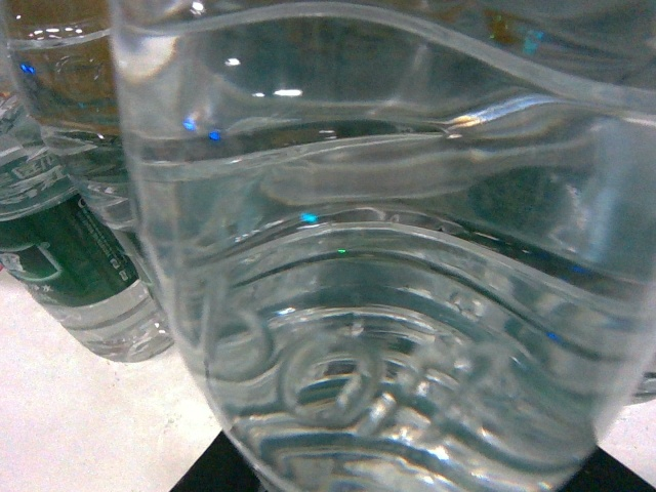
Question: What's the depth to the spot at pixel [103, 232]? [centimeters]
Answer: Approximately 16.9cm

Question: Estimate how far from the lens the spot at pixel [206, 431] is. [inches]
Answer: Approximately 8.1in

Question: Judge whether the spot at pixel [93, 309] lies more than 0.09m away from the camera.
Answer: Yes

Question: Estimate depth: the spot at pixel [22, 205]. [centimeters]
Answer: Approximately 14.8cm

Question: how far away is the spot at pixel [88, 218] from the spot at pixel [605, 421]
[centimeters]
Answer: Approximately 23.8cm

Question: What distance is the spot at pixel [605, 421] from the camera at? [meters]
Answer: Approximately 0.183m

